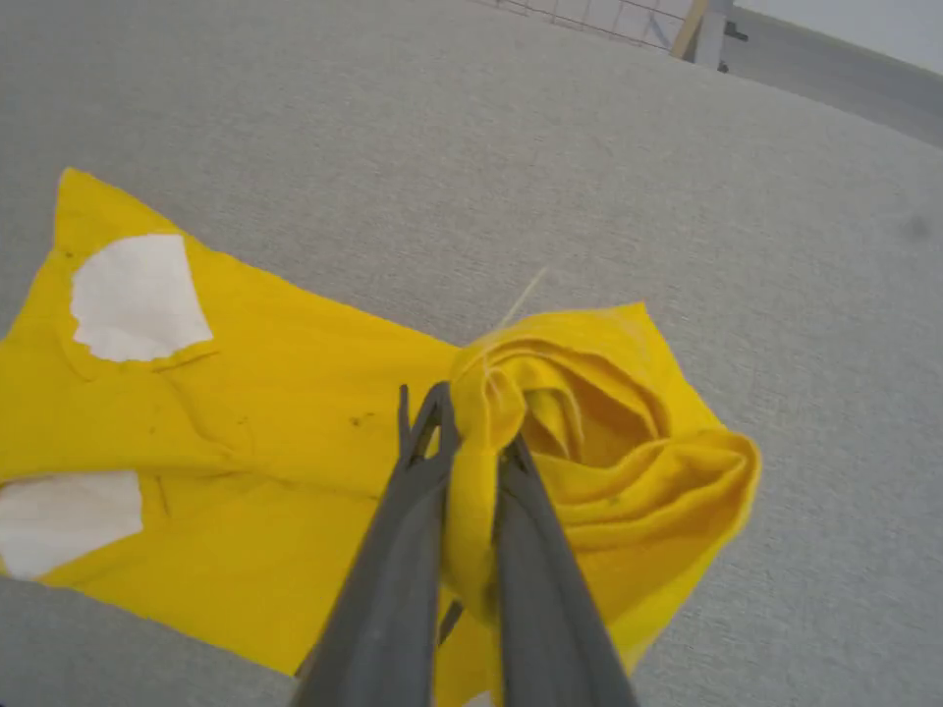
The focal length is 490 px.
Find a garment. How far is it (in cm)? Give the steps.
Position in the image: (155, 472)
Endpoints: (278, 670), (363, 312)
Size in the image = √((363 - 278)² + (670 - 312)²) = 368 px
Real size ≈ 15.3 cm
Depth = focal length · real size / size in the image = 490 · 15.3 / 368 = 20.4 cm
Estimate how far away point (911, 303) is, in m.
0.259
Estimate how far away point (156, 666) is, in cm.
19.3
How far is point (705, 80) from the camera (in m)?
0.321
